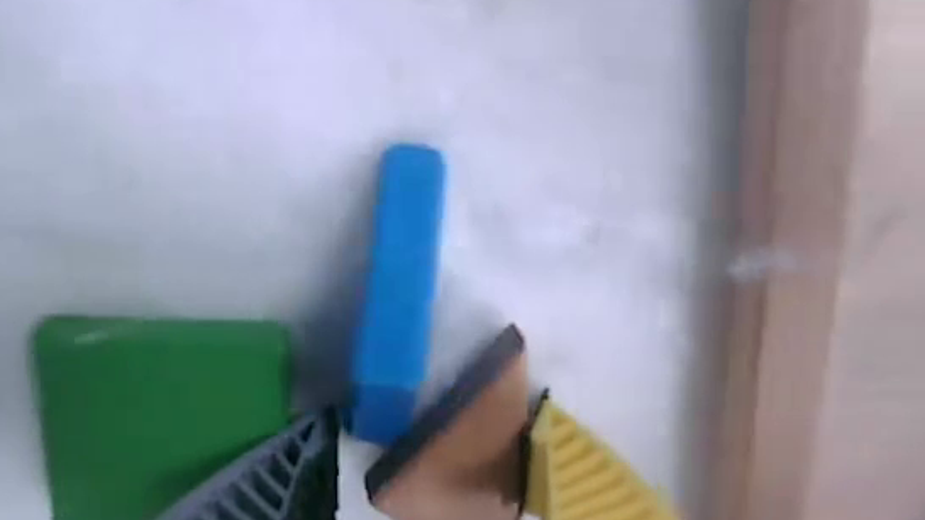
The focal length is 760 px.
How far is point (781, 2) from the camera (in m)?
0.098
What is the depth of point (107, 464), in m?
0.115
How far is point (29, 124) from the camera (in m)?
0.103
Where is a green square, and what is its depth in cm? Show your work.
Pixel: (151, 402)
Edge pixels: (43, 428), (278, 428)
Size in pixels = 278 - 43 = 235 px
Actual size ≈ 3.4 cm
Depth = focal length × actual size / size in pixels = 760 × 3.4 / 235 = 11.0 cm
